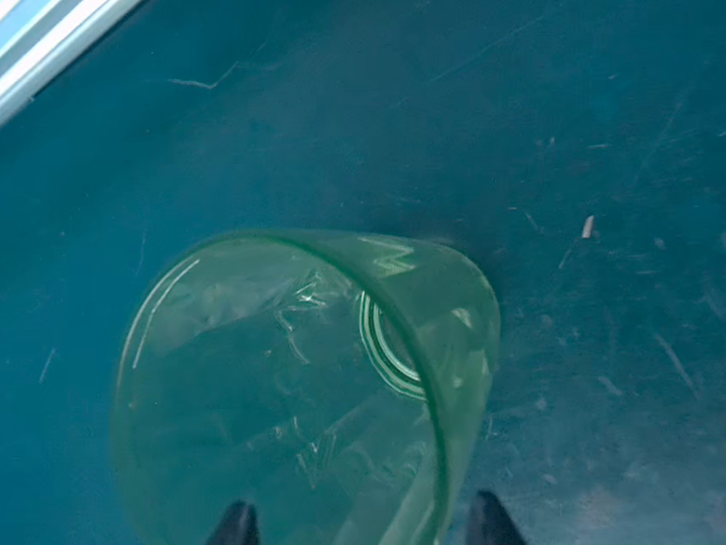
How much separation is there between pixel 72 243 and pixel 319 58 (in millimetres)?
181

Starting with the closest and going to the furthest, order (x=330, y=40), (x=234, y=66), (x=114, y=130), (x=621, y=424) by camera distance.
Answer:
1. (x=621, y=424)
2. (x=330, y=40)
3. (x=234, y=66)
4. (x=114, y=130)

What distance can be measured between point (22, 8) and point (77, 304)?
6.40 inches

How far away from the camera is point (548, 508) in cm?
24.5

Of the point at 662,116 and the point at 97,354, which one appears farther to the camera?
the point at 97,354

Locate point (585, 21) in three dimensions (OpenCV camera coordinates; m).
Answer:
(0.086, -0.092, 0.219)

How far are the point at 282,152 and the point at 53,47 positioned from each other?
0.11 meters

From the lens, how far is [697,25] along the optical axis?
205 millimetres

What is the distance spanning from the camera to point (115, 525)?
335mm

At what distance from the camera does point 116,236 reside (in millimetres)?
319

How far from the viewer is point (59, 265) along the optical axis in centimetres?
33.7

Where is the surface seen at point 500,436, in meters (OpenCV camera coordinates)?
(0.056, 0.060, 0.249)

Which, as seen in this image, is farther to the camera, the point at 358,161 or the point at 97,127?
the point at 97,127

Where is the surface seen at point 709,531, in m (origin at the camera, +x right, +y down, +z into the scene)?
(0.123, 0.084, 0.224)

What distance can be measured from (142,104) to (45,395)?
17.2cm

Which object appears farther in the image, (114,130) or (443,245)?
(114,130)

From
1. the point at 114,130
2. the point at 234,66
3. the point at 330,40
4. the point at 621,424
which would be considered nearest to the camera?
the point at 621,424

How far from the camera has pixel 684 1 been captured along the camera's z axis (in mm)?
206

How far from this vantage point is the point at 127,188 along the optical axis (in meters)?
0.31

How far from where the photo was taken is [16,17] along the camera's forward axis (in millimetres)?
226

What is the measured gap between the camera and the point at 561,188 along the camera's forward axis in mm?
229

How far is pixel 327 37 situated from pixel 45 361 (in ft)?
0.80
